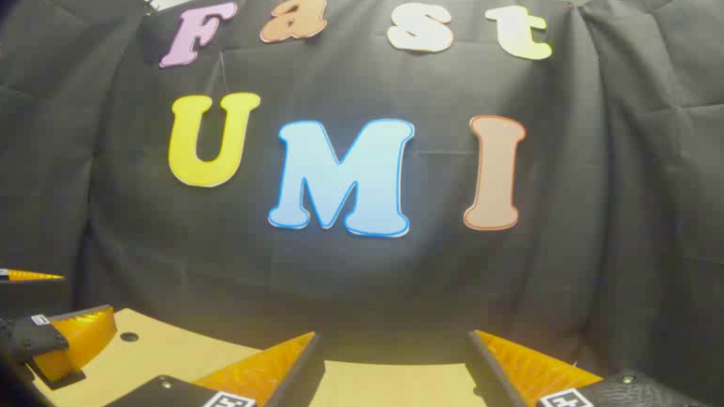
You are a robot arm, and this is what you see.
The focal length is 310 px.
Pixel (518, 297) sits 66.3 cm from the camera.
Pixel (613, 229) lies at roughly 56.0 cm from the camera.
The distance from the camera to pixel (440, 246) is 67.5 cm.
